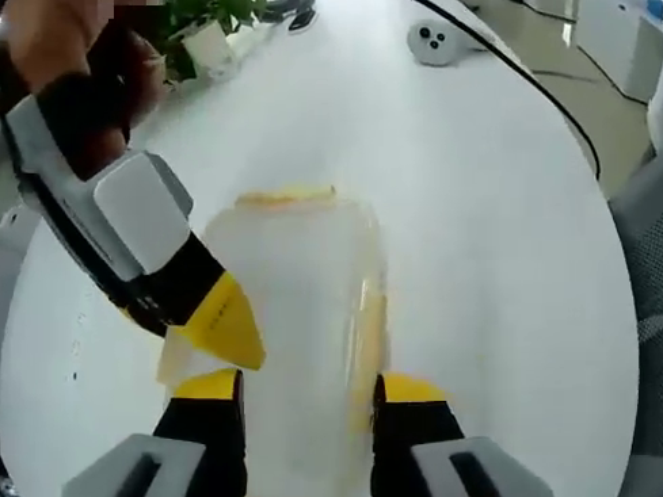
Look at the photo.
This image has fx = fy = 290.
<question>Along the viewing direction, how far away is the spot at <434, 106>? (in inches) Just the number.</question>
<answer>10.4</answer>
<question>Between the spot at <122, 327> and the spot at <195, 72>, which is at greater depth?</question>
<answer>spot at <195, 72></answer>
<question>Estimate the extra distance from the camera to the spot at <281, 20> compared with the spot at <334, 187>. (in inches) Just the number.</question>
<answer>11.2</answer>
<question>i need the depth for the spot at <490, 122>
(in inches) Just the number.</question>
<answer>9.3</answer>
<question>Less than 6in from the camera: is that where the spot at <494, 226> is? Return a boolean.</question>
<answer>false</answer>
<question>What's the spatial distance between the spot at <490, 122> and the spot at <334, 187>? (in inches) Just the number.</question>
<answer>6.9</answer>
